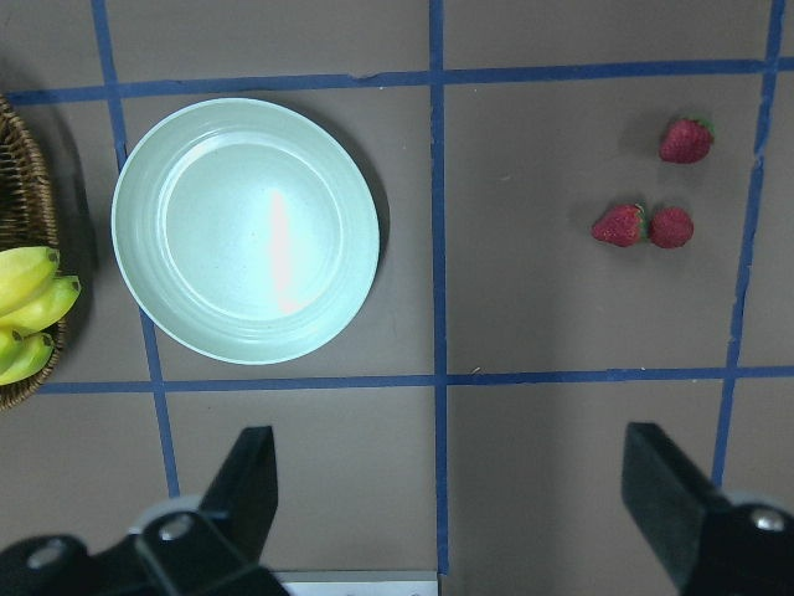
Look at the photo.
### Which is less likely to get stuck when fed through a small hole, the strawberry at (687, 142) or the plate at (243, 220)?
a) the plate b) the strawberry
b) the strawberry

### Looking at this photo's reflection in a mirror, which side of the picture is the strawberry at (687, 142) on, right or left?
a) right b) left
b) left

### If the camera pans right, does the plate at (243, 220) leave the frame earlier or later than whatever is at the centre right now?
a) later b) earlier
b) earlier

